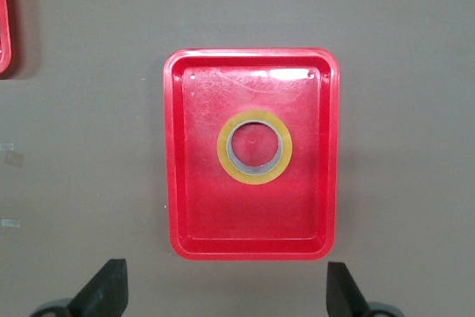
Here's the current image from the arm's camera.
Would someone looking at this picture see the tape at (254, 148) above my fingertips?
Yes.

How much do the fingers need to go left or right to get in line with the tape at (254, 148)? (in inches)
It comes to 0.7 in right.

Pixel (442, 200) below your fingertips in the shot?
No.

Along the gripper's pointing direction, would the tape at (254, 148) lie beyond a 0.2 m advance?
Yes.

